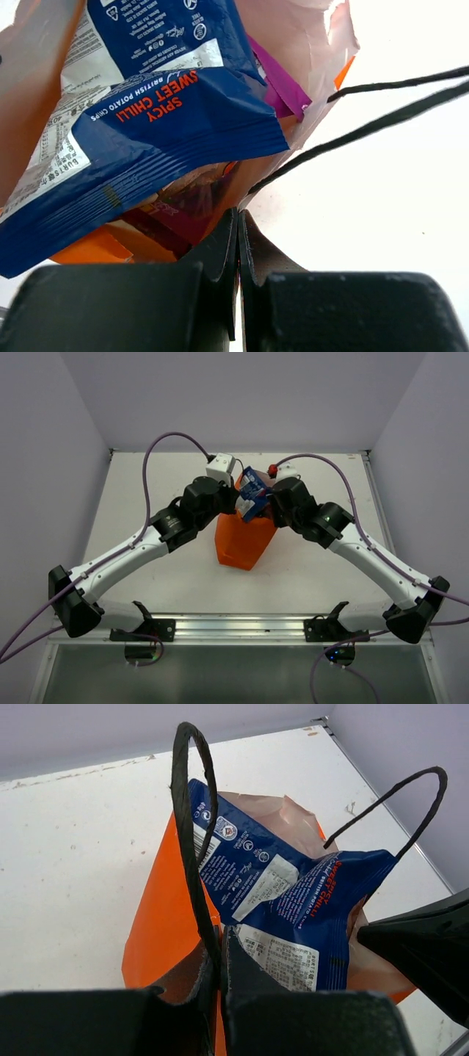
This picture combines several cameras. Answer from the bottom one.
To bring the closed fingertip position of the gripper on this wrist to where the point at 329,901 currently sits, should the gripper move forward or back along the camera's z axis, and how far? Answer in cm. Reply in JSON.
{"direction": "forward", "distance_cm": 2.7}

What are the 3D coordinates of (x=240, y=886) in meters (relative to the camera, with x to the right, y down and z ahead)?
(0.001, 0.003, 0.219)

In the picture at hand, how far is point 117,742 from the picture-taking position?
0.55 m

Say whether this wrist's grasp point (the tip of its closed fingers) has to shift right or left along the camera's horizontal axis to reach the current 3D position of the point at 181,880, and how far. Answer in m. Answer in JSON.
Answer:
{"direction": "left", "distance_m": 0.030}

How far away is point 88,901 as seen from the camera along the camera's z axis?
425mm

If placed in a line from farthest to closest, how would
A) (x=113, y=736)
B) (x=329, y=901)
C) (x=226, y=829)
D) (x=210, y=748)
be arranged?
(x=210, y=748)
(x=113, y=736)
(x=226, y=829)
(x=329, y=901)

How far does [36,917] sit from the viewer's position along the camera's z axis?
400 mm

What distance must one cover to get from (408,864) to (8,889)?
71.3 cm

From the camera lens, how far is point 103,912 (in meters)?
0.42

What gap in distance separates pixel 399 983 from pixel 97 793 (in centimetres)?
53.2

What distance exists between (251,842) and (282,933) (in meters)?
0.08

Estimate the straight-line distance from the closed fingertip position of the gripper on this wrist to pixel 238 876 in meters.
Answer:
0.08

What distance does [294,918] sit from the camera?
0.17m

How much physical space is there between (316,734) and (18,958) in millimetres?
757

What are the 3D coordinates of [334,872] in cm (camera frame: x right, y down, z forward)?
(5.8, -0.6, 17.5)

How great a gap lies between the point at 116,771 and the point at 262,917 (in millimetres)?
487

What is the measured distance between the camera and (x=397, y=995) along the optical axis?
0.19m

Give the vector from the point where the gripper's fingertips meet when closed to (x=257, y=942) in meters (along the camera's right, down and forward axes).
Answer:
(0.019, 0.013, 0.028)

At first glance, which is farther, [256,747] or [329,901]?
[256,747]

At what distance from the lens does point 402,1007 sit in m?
0.46

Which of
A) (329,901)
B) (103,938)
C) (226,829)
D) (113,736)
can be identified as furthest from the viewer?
(113,736)

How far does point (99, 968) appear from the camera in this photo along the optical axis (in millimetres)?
390

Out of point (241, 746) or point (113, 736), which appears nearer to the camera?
point (113, 736)

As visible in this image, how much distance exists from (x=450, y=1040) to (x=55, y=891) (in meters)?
0.66

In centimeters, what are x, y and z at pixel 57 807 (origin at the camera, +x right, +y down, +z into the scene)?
(-30.8, -12.6, 47.9)

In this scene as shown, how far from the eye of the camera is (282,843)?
0.22 metres

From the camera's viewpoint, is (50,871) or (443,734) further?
(443,734)
